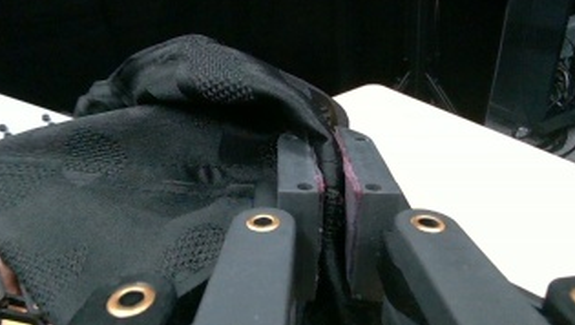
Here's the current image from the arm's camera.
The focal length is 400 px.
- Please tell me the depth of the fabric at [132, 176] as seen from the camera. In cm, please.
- The distance between the lens and the fabric at [132, 176] is 11.0 centimeters.
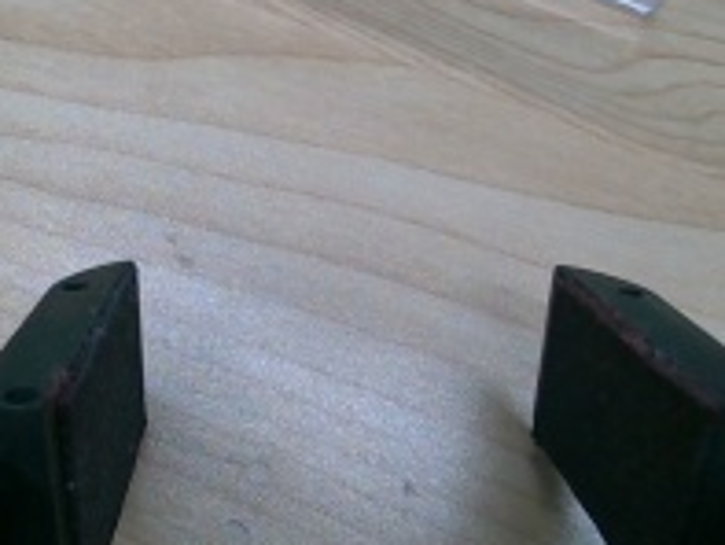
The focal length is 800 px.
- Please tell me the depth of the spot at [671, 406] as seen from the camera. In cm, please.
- The distance between the lens and the spot at [671, 406] is 7.5 centimeters.
